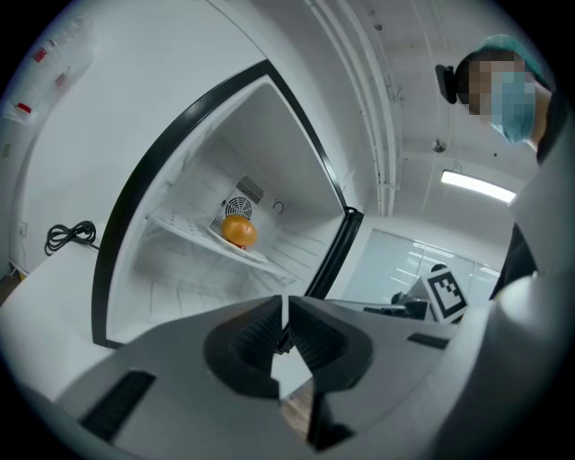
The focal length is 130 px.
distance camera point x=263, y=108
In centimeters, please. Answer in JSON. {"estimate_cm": 17.8}
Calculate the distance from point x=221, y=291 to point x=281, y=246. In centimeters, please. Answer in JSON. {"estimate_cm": 25.2}
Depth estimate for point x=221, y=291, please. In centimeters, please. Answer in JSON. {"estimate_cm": 39.4}
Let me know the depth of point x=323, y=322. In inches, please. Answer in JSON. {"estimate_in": 2.6}
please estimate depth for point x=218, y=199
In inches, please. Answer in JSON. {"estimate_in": 13.2}
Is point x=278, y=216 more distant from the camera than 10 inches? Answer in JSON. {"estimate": true}
